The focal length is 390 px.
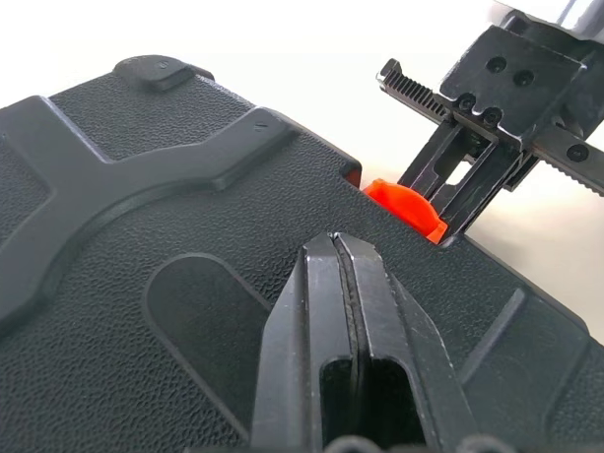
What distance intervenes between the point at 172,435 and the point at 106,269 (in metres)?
0.046

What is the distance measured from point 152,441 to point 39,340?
37 millimetres

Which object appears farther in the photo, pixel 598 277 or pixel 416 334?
pixel 598 277

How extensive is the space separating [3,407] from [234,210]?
7.3 centimetres

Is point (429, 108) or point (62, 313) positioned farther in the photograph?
point (429, 108)

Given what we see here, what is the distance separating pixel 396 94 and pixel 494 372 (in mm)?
121

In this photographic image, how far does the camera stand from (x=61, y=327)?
9.3 cm

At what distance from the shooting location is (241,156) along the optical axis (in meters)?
0.130

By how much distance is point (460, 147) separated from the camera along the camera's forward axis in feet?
0.478

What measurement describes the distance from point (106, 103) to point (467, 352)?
0.150 meters

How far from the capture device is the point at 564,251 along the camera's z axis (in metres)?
0.178

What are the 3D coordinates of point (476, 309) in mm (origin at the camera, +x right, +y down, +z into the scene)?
(50, 24, 110)

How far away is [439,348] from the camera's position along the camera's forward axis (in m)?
0.063

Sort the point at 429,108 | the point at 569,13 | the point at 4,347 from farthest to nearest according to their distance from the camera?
1. the point at 429,108
2. the point at 569,13
3. the point at 4,347

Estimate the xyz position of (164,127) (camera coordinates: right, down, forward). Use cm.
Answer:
(-5.0, -3.6, 14.0)

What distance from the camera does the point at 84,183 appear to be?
0.116 meters

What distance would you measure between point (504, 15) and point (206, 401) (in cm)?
15.1

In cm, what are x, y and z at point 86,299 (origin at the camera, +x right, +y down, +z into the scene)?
(-5.5, 1.9, 9.7)

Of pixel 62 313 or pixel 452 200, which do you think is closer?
pixel 62 313

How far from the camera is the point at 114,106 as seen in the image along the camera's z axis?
0.146m

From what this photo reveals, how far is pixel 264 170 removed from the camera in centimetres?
13.2

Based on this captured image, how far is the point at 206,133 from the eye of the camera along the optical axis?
0.138m

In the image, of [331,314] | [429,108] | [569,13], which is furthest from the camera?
[429,108]
